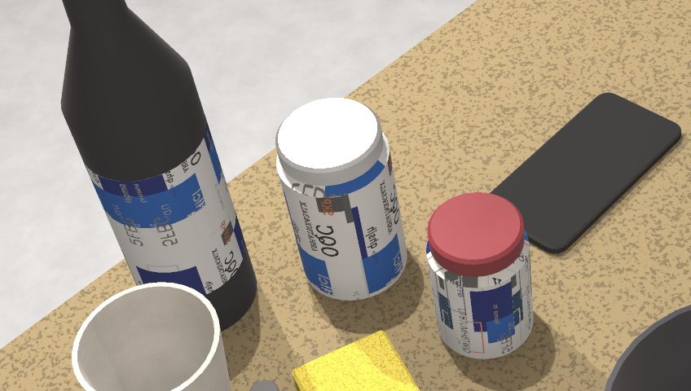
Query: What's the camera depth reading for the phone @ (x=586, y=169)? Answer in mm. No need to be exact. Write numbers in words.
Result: Eight hundred thirty-seven millimetres
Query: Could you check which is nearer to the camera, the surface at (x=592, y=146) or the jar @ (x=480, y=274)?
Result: The jar @ (x=480, y=274)
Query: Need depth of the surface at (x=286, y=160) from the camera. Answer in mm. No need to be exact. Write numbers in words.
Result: Seven hundred nineteen millimetres
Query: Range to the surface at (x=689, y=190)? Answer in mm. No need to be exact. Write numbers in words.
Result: Eight hundred twenty-one millimetres
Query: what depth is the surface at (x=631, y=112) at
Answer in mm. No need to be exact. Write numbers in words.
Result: Eight hundred sixty-eight millimetres
